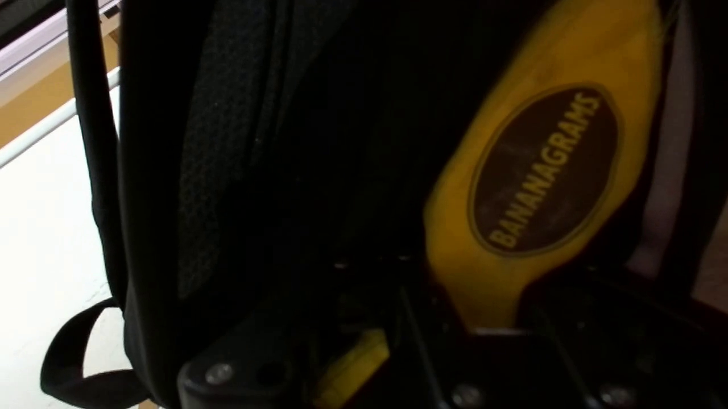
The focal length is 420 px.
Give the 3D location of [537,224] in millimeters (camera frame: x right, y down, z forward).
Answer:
(40, 4, 97)

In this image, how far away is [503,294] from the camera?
0.345 ft

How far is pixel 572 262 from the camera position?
0.101 m

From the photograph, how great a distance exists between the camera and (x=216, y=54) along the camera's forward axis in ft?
0.476

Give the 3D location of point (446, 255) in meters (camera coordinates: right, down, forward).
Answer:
(0.020, 0.012, 0.103)

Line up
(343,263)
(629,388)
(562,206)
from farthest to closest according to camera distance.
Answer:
(343,263)
(562,206)
(629,388)

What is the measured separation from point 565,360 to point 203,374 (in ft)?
0.224

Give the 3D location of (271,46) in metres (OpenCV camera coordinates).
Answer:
(-0.034, -0.056, 0.147)

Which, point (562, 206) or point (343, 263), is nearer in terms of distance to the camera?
point (562, 206)

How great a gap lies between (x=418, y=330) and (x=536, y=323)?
2.9 cm

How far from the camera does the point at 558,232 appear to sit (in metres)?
0.097

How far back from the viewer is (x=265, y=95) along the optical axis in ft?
0.505

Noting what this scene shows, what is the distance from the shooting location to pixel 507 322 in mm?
108

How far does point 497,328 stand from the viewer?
0.348 feet

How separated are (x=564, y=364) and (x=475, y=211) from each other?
1.44 inches

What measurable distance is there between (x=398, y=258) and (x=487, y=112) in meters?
0.050

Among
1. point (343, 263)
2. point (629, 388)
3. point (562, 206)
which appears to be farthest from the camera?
point (343, 263)

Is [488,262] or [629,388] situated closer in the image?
[629,388]

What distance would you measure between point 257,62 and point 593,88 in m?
0.109

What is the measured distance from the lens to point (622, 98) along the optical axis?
85 mm

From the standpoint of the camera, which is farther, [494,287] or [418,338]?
[494,287]

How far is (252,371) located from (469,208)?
0.059 metres

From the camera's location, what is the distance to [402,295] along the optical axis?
0.100m
